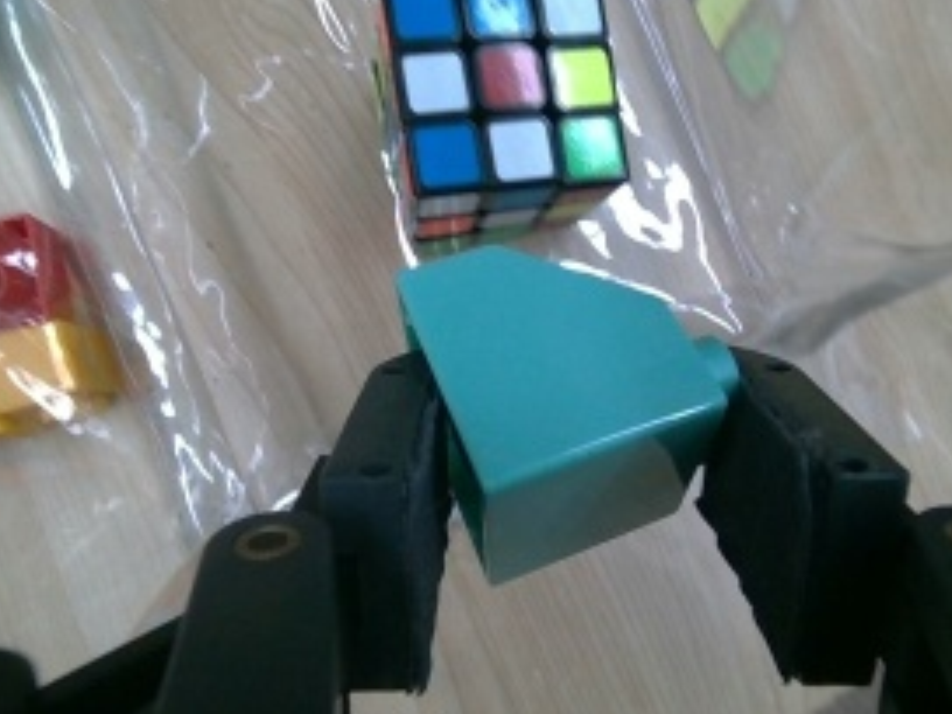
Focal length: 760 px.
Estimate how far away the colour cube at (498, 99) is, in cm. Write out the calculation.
True size ≈ 5.7 cm
Opposite edges: (389, 114), (615, 83)
Size in pixels = sqrt((615 - 389)^2 + (114 - 83)^2) = 228 px
Depth = focal length * true size / size in pixels = 760 * 5.7 / 228 = 19.0 cm
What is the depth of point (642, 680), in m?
0.242
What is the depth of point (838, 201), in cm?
26.7
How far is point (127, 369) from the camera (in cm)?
22.1
